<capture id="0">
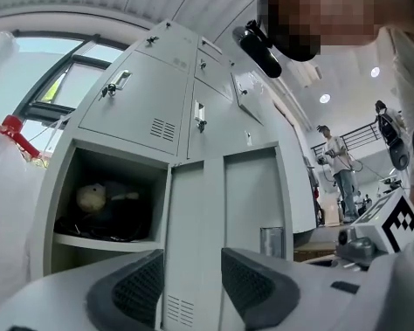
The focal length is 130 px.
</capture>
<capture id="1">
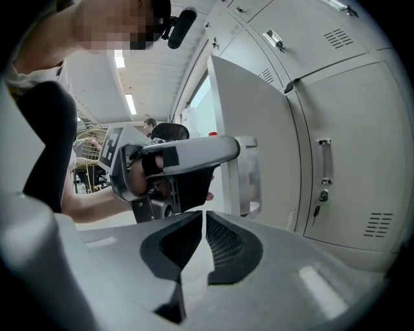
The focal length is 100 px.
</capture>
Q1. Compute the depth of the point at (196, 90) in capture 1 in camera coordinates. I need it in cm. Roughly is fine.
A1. 247

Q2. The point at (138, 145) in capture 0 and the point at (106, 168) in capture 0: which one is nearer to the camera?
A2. point at (138, 145) in capture 0

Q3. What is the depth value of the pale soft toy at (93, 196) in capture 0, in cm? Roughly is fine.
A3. 31

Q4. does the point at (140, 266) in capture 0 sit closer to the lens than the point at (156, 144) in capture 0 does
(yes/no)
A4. yes

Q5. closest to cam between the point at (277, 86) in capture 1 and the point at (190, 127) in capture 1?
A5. point at (277, 86) in capture 1

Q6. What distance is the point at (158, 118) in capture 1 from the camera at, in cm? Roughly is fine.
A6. 397

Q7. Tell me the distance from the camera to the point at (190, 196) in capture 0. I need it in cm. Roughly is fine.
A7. 28

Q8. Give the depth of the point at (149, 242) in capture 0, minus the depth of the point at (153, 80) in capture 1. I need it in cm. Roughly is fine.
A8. -180

